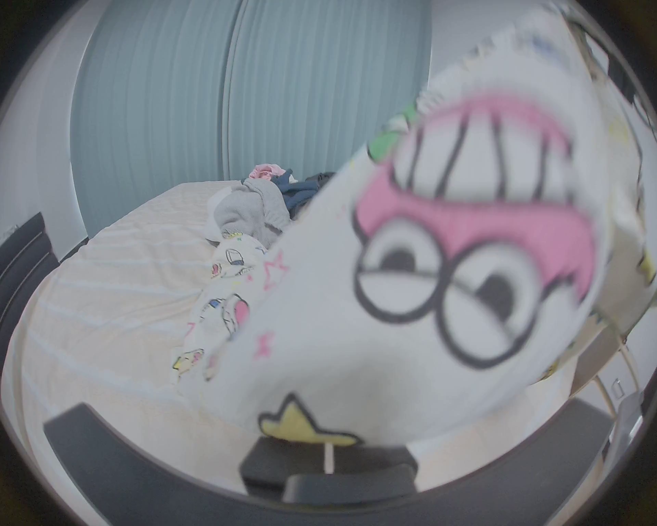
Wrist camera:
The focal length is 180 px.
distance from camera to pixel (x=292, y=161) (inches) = 50
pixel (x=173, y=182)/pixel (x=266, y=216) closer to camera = pixel (x=266, y=216)
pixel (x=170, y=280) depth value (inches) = 8
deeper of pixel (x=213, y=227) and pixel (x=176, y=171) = pixel (x=176, y=171)
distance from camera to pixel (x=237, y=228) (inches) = 12
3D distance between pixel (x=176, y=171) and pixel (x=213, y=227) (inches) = 53
